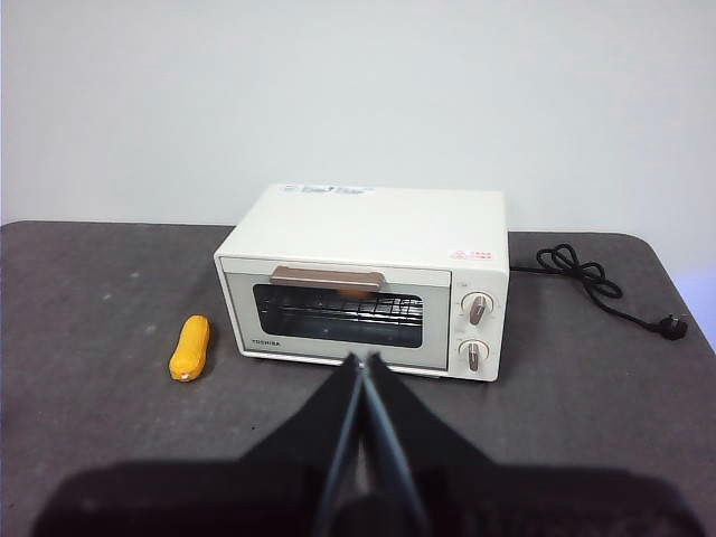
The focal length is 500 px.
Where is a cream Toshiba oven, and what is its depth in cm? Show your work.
Position in the image: (333, 271)
Opposite edges: (218, 272), (507, 286)
Size in pixels = √((507 - 218)² + (286 - 272)²) = 289 px
True size ≈ 35.2 cm
Depth = focal length · true size / size in pixels = 500 · 35.2 / 289 = 60.9 cm
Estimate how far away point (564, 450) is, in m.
0.60
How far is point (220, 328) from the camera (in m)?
0.80
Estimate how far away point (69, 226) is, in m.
1.11
